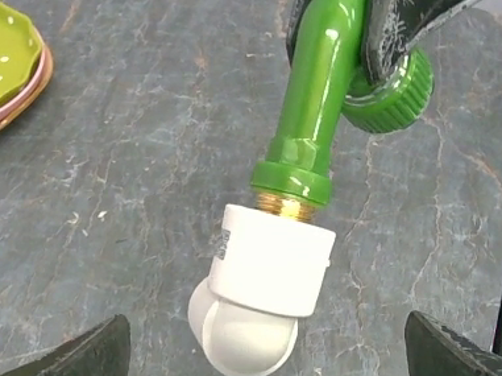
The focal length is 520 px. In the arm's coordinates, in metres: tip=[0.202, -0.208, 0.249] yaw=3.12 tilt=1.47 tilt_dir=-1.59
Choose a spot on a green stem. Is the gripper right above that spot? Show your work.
Green stem: at (294, 169)
Going straight down, the gripper lands at: (267, 351)
Gap right in the picture ≈ 0.008 m
Gap up in the picture ≈ 0.045 m
Picture right, in the arm's axes = (cos(yaw), sin(yaw)) = (cos(3.12), sin(3.12)) = (-1.000, 0.022)
Picture up, in the arm's axes = (-sin(yaw), cos(yaw)) = (-0.022, -1.000)
Move = gap right × picture right + gap up × picture up = 0.008 × (-1.000, 0.022) + 0.045 × (-0.022, -1.000) = (-0.009, -0.045) m
Target = tip + move = (0.202, -0.208) + (-0.009, -0.045) = (0.193, -0.253) m
Length of the move = √((-0.009)² + (-0.045)²) = 0.046 m
Lined up (within 0.02 m)? 0.046 ≥ 0.02, so no
